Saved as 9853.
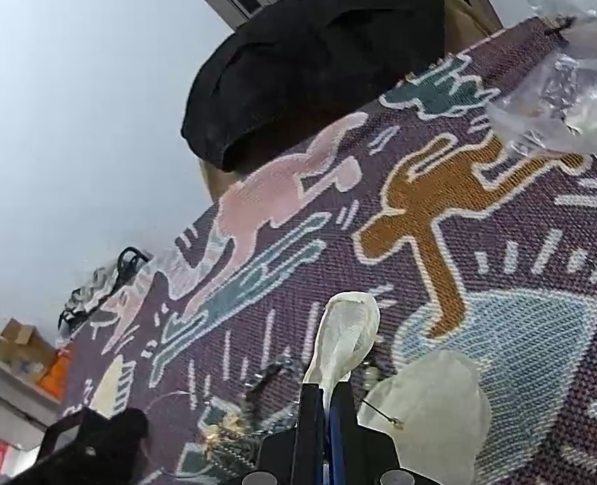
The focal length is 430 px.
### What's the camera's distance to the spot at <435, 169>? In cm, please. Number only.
31.7

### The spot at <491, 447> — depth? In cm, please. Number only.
15.7

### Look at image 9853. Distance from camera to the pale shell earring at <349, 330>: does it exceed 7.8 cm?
yes

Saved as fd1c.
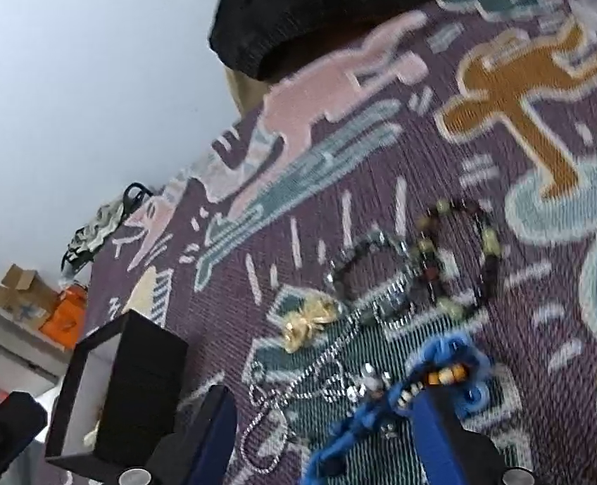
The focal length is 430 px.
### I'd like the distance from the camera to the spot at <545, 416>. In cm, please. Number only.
14.0

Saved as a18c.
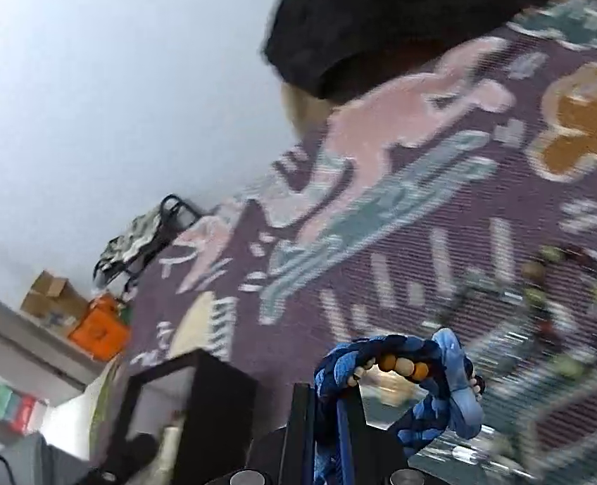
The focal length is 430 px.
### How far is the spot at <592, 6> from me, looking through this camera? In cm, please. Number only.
30.6

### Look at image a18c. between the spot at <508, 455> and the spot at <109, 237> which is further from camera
spot at <109, 237>

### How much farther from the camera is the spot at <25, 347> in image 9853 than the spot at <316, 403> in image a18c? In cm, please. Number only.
206.9

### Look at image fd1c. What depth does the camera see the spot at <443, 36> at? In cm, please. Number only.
36.6

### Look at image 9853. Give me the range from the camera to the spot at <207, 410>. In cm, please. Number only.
30.7

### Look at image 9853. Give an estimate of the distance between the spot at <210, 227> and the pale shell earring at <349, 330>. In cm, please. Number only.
40.4

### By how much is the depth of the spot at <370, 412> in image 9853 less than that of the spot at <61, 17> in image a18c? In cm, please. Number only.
125.7

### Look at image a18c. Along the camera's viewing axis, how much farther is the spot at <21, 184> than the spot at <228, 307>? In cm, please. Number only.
149.8

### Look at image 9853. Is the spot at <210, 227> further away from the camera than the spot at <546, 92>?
yes

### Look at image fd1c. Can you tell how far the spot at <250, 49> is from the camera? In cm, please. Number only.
58.5

